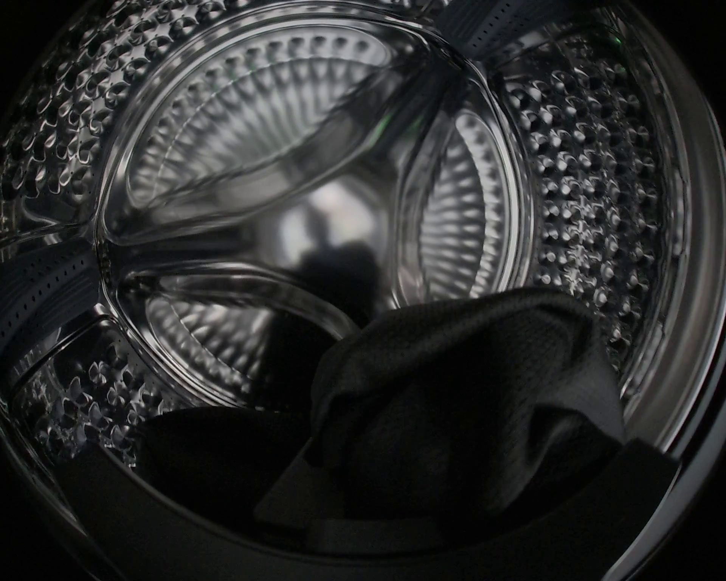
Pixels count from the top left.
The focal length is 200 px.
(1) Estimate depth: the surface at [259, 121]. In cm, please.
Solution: 11.3 cm.
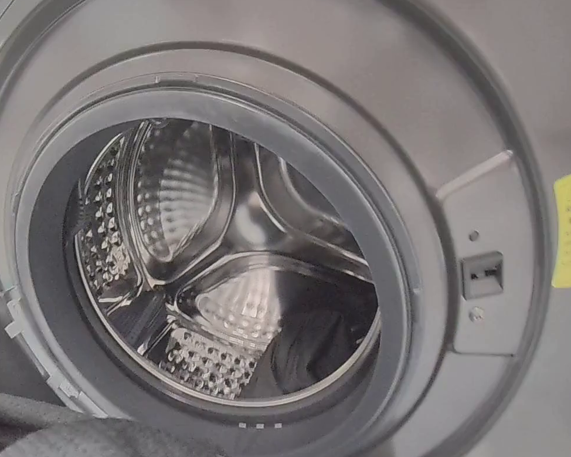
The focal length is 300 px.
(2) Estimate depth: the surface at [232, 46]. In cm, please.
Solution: 13.8 cm.
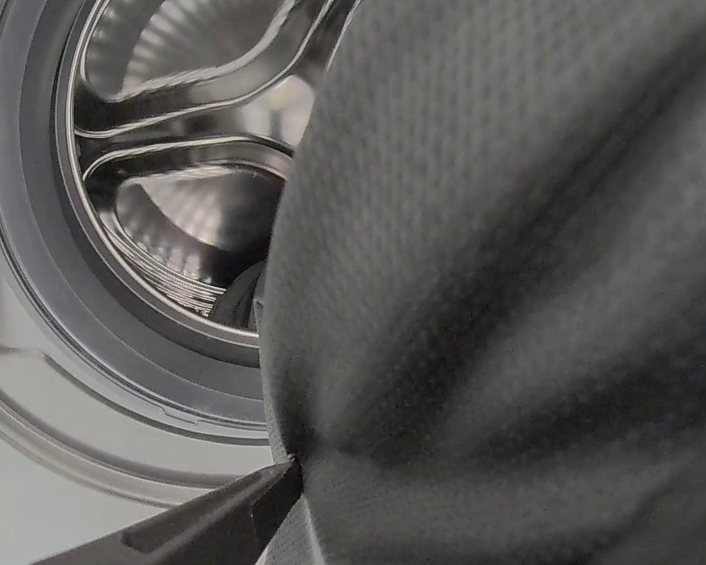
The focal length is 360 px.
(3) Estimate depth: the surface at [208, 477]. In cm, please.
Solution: 20.3 cm.
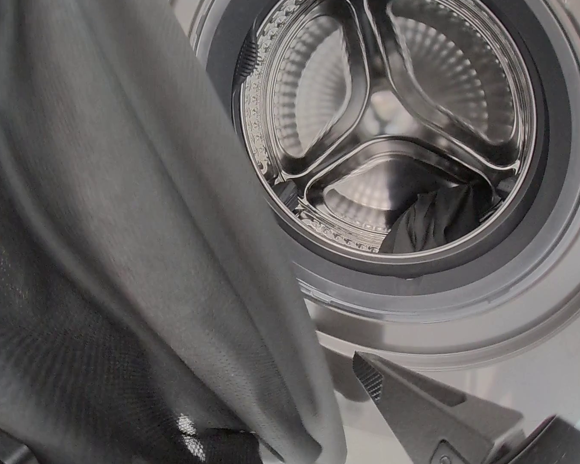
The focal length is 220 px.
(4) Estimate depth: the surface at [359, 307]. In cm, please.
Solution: 20.4 cm.
